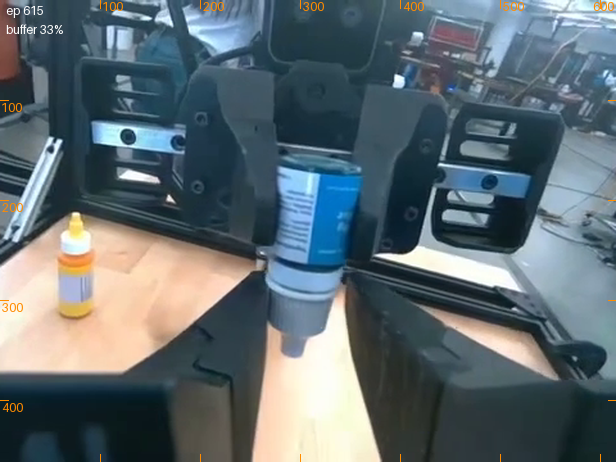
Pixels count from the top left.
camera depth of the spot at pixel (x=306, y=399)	0.421 m
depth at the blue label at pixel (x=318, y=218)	0.103 m
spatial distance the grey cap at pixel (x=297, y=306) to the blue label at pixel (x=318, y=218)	0.023 m
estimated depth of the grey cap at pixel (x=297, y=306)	0.106 m
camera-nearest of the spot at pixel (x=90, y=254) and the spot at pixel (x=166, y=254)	the spot at pixel (x=90, y=254)
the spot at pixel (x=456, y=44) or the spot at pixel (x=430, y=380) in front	the spot at pixel (x=430, y=380)
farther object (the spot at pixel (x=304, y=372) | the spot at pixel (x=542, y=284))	the spot at pixel (x=542, y=284)
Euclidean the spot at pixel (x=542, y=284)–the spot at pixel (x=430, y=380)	3.115 m
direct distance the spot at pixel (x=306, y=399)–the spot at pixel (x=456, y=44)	5.133 m
